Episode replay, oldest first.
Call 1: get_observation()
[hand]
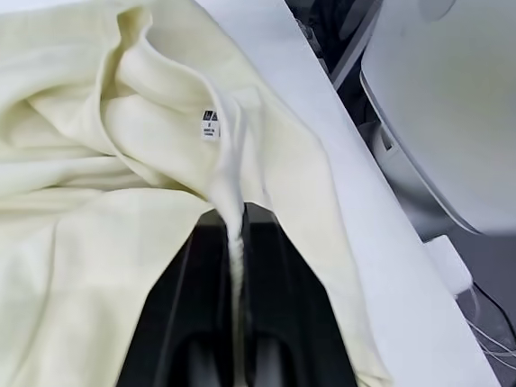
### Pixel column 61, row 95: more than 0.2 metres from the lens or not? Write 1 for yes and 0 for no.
0

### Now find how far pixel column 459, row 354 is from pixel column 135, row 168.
around 0.195 metres

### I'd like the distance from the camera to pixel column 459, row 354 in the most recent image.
around 0.147 metres

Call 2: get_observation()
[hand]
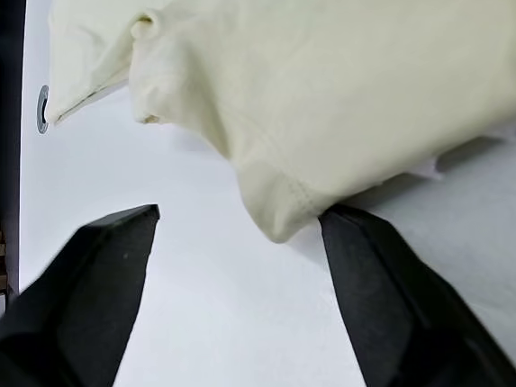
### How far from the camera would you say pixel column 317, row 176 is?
around 0.087 metres

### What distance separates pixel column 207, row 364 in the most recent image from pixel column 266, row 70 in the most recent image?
around 0.159 metres

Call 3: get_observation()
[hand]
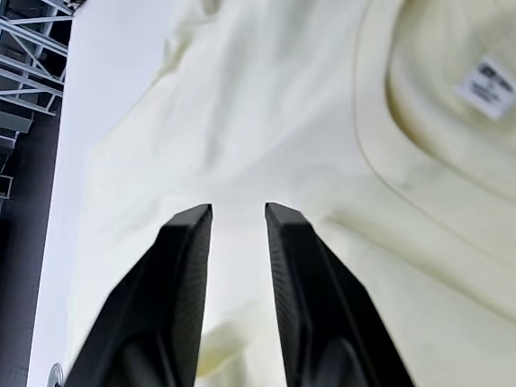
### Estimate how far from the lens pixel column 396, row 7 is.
around 0.141 metres

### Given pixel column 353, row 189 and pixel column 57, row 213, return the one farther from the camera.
pixel column 57, row 213

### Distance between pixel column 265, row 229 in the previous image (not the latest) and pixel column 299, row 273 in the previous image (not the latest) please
around 0.037 metres

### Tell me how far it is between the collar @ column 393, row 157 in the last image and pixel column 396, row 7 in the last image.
around 0.076 metres

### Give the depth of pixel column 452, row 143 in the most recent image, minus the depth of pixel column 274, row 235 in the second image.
0.021 metres

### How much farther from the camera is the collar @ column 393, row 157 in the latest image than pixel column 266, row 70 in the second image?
0.032 metres

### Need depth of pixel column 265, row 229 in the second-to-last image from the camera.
around 0.094 metres

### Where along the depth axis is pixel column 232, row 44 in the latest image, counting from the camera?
around 0.228 metres

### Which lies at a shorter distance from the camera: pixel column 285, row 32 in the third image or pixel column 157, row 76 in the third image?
pixel column 285, row 32 in the third image

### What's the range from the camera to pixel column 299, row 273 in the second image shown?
around 0.119 metres

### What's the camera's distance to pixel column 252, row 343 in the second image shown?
around 0.136 metres

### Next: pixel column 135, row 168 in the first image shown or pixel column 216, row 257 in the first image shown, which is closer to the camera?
pixel column 216, row 257 in the first image shown

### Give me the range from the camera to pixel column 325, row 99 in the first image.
around 0.242 metres

